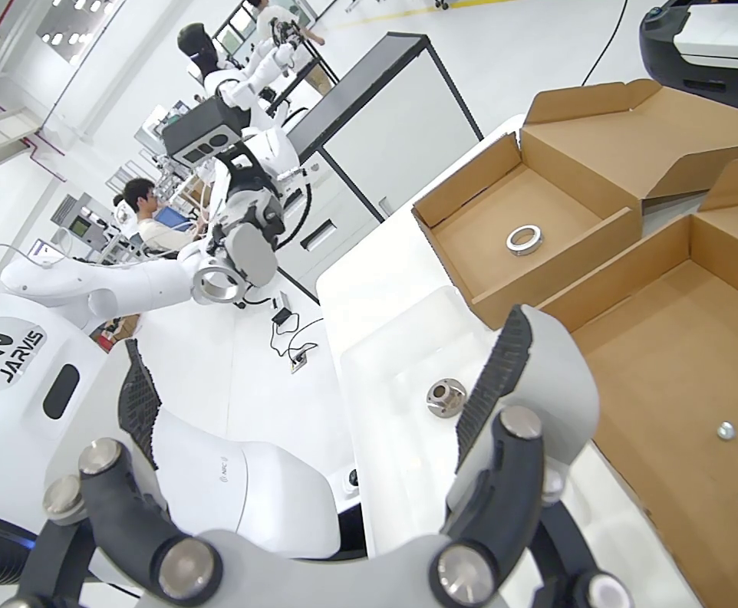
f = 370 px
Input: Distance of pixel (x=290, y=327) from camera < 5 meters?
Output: Yes
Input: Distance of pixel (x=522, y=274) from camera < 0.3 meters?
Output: No
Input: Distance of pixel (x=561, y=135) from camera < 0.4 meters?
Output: No
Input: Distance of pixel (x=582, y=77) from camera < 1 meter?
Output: No
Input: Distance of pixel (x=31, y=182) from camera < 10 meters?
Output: Yes
